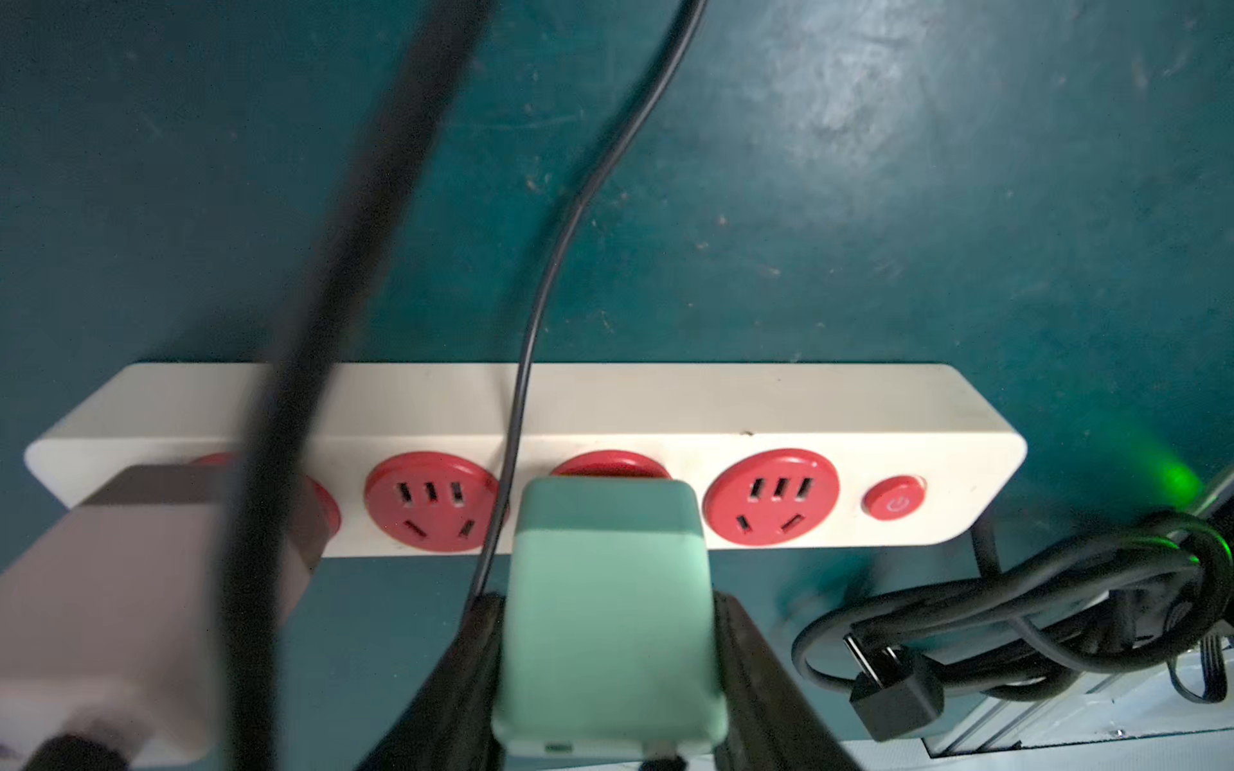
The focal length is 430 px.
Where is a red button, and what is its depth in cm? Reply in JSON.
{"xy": [894, 498], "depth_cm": 11.8}
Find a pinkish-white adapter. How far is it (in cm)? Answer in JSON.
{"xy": [126, 601], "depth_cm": 7.1}
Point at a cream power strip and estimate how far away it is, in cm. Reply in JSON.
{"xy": [668, 408], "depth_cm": 11.1}
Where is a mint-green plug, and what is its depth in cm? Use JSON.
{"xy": [605, 567], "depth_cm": 8.6}
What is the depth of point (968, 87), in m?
0.090
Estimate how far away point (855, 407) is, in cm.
11.4
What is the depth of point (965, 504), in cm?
12.3
